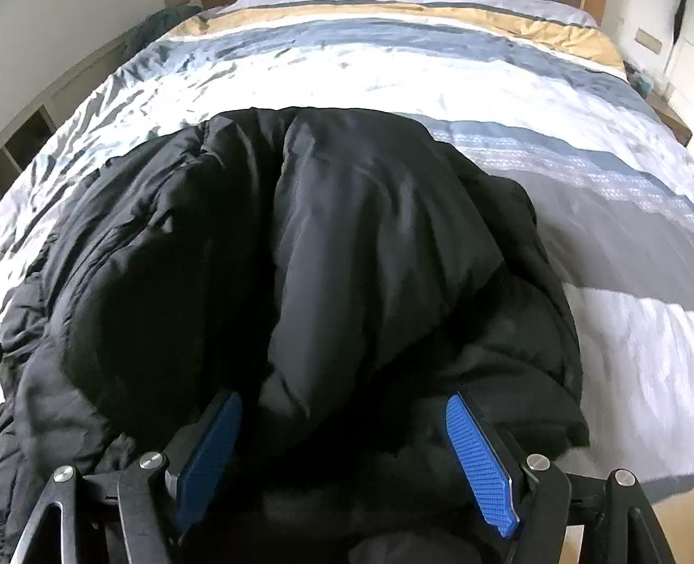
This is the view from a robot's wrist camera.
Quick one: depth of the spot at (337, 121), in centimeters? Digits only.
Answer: 19.4
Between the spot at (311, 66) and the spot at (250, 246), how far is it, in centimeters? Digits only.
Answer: 55.8
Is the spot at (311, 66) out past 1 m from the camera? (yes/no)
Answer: no
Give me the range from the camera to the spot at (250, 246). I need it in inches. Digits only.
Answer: 5.7
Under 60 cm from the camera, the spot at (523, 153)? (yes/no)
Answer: yes
